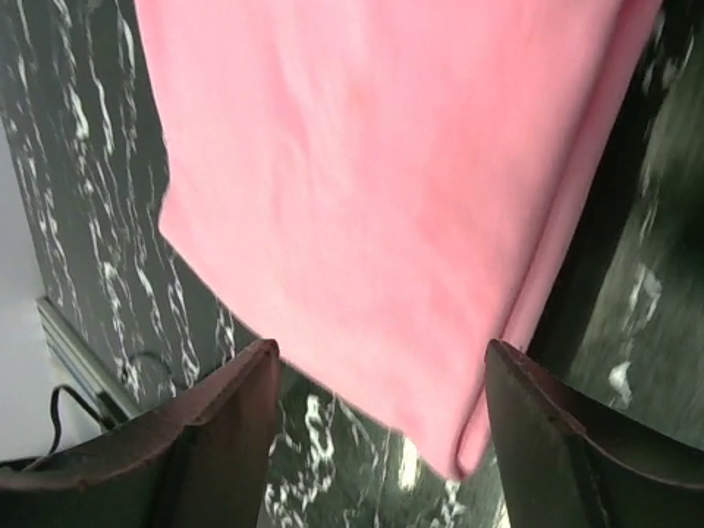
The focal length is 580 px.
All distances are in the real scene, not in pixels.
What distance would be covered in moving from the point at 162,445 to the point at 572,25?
0.397ft

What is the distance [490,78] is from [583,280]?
7.3 centimetres

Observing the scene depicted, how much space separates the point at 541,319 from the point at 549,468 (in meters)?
0.111

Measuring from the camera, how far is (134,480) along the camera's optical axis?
0.216 ft

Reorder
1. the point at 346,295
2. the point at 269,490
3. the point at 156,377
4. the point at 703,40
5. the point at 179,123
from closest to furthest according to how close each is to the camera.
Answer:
1. the point at 703,40
2. the point at 346,295
3. the point at 179,123
4. the point at 269,490
5. the point at 156,377

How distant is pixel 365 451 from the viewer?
0.306m

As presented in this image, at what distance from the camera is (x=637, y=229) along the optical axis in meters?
0.161

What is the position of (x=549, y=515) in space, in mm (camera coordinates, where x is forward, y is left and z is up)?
(90, -32, -41)

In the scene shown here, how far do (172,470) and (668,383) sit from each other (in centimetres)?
15.1

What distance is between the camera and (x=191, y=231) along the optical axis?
330mm

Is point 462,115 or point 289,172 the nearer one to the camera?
point 462,115

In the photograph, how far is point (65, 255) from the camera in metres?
0.633

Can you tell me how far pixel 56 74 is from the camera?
0.476m

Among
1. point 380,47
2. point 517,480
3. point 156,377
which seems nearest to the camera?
point 517,480

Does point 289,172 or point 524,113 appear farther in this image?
point 289,172

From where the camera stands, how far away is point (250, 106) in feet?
0.787

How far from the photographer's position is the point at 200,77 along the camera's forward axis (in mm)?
264

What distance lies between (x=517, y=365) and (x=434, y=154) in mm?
76

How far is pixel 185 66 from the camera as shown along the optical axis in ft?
0.892

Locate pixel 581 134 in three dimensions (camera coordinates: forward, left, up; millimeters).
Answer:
(139, -57, 32)

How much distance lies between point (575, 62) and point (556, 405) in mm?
82

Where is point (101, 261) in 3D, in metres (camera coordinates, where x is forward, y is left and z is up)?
(0.543, 0.230, 0.002)

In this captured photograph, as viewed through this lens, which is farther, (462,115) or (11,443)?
(11,443)
